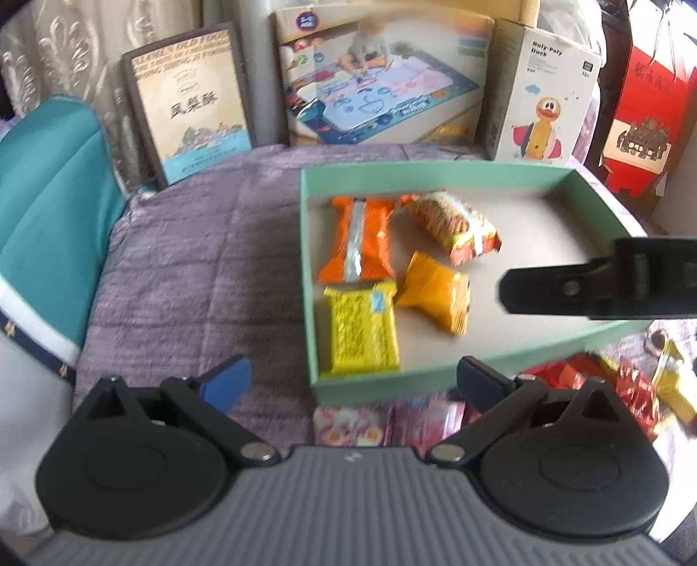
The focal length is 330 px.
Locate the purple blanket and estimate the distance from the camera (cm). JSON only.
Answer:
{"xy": [196, 261], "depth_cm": 32.9}

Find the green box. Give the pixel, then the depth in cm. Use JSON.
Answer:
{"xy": [392, 383], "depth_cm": 20.4}

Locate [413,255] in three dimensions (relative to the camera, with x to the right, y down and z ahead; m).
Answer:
(0.060, -0.022, 0.306)

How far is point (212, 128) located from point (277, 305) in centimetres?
30.5

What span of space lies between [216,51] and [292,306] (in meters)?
0.377

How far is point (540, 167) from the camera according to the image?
0.361 m

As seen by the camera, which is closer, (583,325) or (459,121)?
(583,325)

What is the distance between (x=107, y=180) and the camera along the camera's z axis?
376mm

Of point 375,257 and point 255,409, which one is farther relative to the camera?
point 375,257

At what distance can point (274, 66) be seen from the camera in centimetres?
38.1

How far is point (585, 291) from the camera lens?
0.300ft

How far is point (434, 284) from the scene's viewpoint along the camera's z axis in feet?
0.903

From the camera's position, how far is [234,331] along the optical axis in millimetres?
276

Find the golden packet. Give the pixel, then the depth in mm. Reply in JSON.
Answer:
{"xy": [436, 292], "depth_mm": 272}

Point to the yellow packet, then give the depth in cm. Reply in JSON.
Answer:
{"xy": [360, 333], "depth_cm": 25.1}

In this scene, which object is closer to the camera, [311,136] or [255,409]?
[255,409]

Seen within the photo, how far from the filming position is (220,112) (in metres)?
0.404

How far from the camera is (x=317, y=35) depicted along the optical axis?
34.2 cm

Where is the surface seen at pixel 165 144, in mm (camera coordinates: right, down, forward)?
(-265, -192, 378)

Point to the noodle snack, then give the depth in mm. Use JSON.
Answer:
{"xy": [453, 227], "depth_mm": 296}

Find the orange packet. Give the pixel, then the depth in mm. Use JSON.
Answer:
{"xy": [357, 244], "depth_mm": 307}

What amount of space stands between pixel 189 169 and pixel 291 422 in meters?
0.389

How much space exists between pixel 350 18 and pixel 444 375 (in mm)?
433
